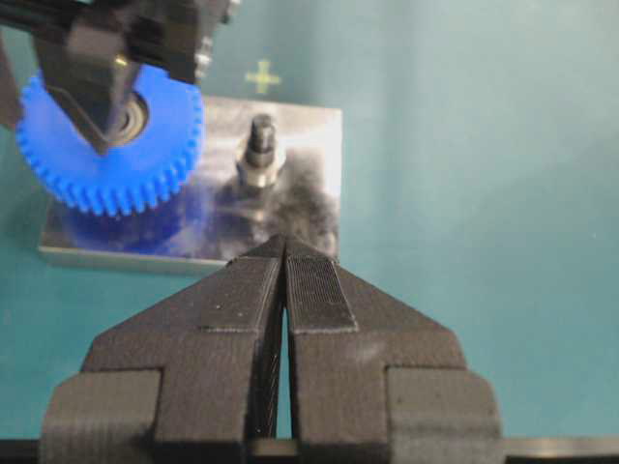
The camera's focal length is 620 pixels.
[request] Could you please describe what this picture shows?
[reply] A dark gripper points toward a shiny metal plate with an upright post and a blue toothed gear, while another dark gripper-like part is over the gear at the upper left.
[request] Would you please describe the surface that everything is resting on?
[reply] Everything is resting on a plain teal-green surface.
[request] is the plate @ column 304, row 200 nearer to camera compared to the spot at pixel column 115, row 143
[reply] no
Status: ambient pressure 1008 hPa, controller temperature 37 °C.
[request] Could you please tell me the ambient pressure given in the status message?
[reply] The ambient pressure is 1008 hPa.
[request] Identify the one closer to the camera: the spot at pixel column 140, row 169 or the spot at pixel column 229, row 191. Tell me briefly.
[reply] Looks like the spot at pixel column 140, row 169.
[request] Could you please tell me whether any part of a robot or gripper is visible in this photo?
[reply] Yes, gripper fingers are visible.
